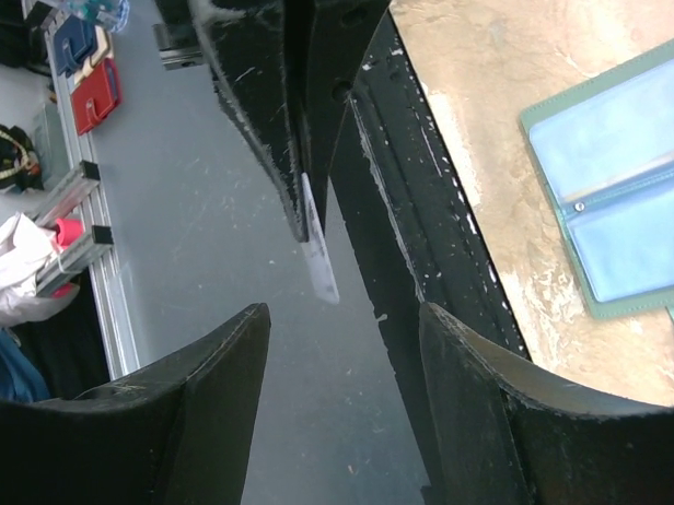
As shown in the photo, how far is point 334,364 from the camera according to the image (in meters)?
0.409

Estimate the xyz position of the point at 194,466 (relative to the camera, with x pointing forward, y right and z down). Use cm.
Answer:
(7.8, -2.6, 3.9)

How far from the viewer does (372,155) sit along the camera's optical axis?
0.389 m

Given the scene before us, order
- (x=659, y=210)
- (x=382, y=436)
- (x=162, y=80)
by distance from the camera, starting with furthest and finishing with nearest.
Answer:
(x=162, y=80)
(x=382, y=436)
(x=659, y=210)

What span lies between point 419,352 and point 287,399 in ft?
0.533

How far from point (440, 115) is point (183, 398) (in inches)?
13.24

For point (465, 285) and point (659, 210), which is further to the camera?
point (465, 285)

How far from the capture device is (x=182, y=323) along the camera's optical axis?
0.546 m

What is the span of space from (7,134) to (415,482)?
2622 mm

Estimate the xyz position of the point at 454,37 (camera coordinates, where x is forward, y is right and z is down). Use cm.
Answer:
(35.0, 9.6, -17.6)

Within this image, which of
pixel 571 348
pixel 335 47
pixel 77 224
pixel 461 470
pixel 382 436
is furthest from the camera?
pixel 77 224

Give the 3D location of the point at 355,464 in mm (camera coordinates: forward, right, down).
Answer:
(394, 17, 196)

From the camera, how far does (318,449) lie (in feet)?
1.372

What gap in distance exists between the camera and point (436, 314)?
125mm

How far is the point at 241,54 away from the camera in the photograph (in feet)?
0.390

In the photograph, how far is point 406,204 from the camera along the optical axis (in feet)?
1.215

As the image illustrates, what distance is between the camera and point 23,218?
75.5 cm

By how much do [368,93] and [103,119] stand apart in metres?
0.473

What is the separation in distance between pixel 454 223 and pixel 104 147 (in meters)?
0.566

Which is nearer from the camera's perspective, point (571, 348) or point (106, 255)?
point (571, 348)

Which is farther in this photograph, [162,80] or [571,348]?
[162,80]

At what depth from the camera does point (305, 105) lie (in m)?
0.147

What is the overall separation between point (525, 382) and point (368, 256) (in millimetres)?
312
